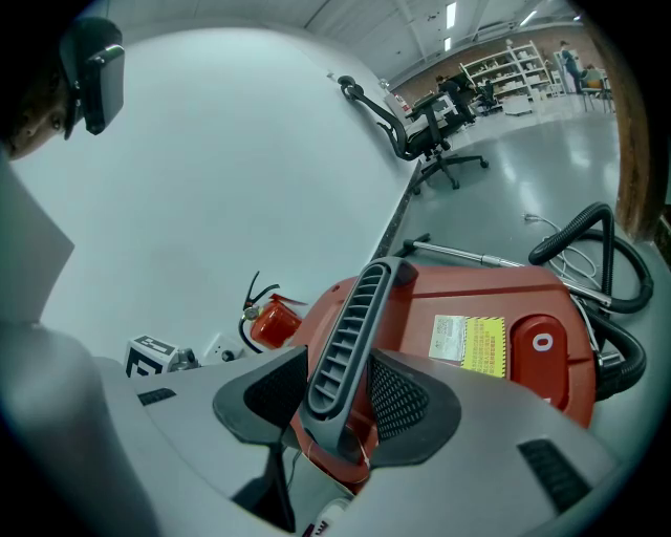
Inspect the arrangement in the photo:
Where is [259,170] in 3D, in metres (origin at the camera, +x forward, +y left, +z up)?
(0.497, 0.292, 0.358)

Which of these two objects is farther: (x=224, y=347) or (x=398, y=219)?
(x=398, y=219)

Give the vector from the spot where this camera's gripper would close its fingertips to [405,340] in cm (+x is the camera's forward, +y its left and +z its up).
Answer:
(0.2, -5.7, -0.2)

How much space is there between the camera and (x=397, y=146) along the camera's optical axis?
3.313 ft

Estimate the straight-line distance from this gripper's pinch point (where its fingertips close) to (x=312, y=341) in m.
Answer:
0.05

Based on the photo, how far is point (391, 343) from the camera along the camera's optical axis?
0.12 meters

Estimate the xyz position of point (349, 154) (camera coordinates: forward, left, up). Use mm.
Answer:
(831, -66, 673)

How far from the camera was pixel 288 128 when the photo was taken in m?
0.58

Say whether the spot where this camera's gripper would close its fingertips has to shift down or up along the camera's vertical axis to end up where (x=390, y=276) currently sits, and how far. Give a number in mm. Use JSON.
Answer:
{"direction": "up", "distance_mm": 46}

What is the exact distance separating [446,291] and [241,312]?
1.670ft

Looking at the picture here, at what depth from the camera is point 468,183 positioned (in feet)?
2.89

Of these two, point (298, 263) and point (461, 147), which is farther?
point (461, 147)

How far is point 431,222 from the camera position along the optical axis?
87.1 cm

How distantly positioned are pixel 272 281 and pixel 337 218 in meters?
0.41

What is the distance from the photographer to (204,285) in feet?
1.22

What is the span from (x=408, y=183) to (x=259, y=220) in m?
1.41

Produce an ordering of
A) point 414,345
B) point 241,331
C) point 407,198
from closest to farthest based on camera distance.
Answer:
point 414,345 < point 241,331 < point 407,198

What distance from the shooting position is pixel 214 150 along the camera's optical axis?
0.39 m

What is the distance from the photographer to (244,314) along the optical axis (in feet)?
1.17

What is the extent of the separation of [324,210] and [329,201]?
0.06m

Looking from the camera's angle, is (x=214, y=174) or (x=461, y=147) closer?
(x=214, y=174)

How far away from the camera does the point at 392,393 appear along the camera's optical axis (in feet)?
0.23

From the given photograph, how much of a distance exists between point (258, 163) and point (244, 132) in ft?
0.52

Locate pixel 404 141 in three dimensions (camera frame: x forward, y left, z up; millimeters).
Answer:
(894, -459, 887)

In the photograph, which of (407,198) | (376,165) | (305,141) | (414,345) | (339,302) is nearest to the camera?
(414,345)

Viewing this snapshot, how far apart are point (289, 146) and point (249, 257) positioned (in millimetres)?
521

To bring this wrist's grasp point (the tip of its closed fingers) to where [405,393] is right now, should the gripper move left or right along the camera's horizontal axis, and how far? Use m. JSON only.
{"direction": "right", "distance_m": 0.039}
